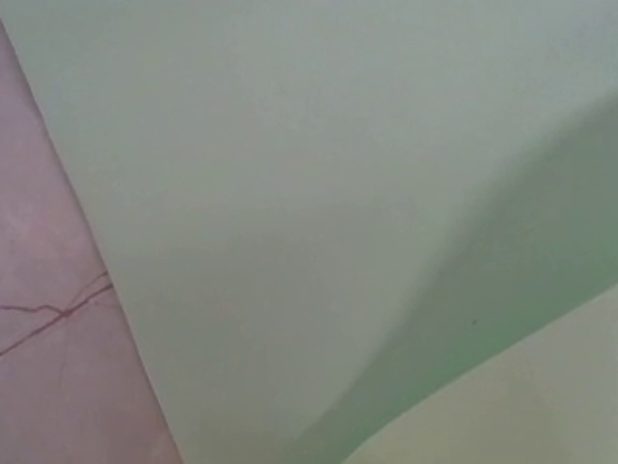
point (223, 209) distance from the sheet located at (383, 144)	2.2 centimeters
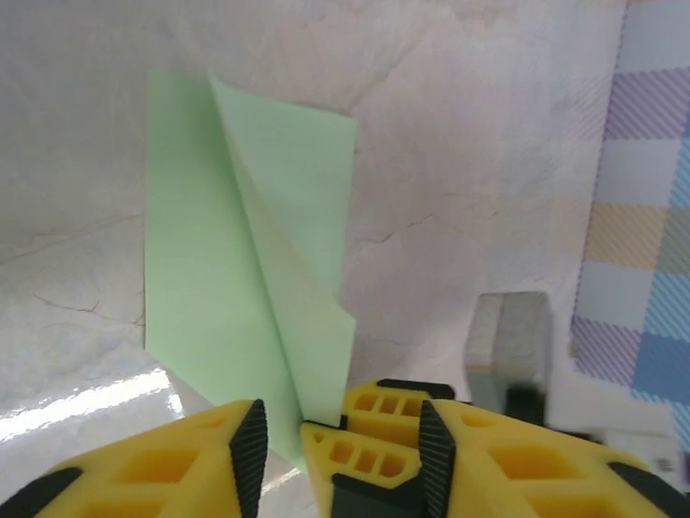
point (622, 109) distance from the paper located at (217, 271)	65.6 centimeters
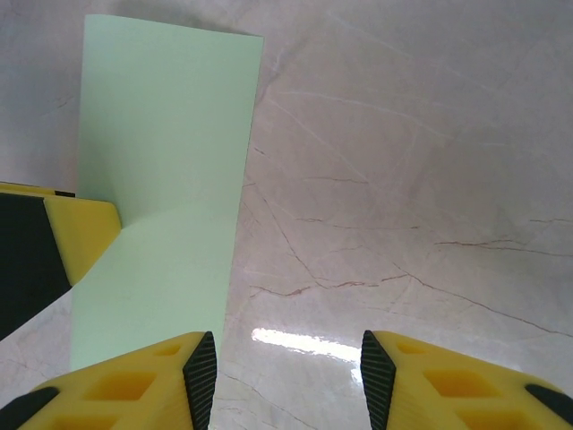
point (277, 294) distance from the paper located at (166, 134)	9.3 centimeters
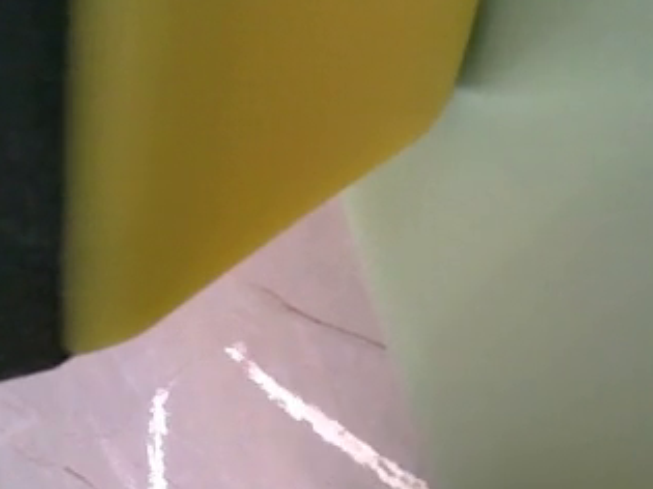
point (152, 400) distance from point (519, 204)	7.4 centimeters
